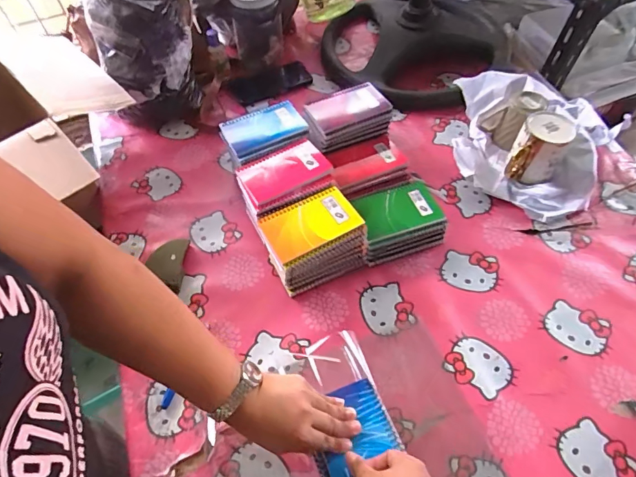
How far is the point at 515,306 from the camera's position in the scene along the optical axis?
2.039ft

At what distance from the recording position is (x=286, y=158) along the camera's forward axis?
27.03 inches

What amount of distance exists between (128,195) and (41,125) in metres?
0.169

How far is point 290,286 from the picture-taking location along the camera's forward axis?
0.637m

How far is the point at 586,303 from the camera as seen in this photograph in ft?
2.029

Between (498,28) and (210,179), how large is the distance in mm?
707

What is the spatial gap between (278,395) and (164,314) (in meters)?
0.146

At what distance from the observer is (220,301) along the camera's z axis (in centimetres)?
63.9

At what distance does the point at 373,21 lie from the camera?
1025 mm

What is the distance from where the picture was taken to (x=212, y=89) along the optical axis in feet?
2.883

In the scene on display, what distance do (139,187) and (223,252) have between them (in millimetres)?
218

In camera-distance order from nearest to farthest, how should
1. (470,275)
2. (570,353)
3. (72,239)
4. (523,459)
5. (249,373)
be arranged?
1. (72,239)
2. (249,373)
3. (523,459)
4. (570,353)
5. (470,275)

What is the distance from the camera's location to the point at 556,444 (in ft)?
1.708

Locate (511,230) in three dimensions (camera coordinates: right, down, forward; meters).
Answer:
(0.310, -0.012, 0.697)

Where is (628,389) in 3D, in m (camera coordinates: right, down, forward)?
(0.395, 0.193, 0.554)

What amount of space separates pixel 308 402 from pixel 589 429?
0.357 metres

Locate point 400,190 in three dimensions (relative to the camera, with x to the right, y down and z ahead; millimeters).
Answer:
(132, -77, 689)

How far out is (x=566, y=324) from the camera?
606 mm

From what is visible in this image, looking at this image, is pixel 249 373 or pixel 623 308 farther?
pixel 623 308

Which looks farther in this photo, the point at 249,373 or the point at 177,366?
the point at 249,373

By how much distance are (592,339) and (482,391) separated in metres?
0.178

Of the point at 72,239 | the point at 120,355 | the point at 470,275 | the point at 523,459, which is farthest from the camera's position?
the point at 470,275

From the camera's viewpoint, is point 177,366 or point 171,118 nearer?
point 177,366
